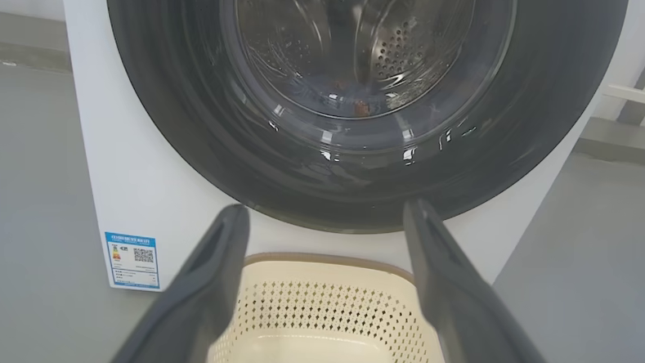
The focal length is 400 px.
Between the spot at (400, 11) and the drum at (403, 43), how far is it? ~34 mm.
Between the spot at (59, 172) and the spot at (613, 333), how far is it? ~1042 mm.
Between the spot at (228, 39) and the spot at (341, 144), how far is it? ~166 mm.
Between the spot at (81, 245) and the spot at (563, 31), how far is it? ~713 mm.
which is deeper the spot at (228, 39) or the spot at (341, 144) The spot at (341, 144).
Give me the range from the camera to the drum at (403, 43). ~407 mm.
For this image, determine the depth of the spot at (400, 11). ~386 mm.
Please identify which of the spot at (563, 31) and the spot at (81, 245) is nearest the camera. The spot at (563, 31).
